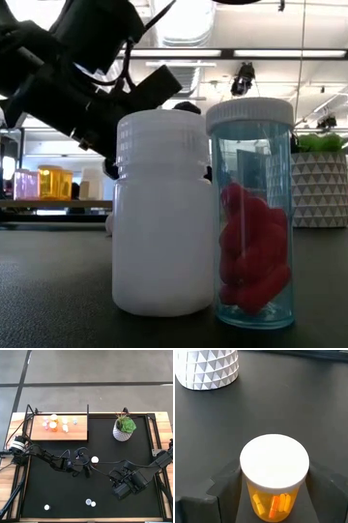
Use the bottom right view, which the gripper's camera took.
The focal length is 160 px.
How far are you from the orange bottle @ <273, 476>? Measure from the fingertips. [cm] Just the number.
2.1
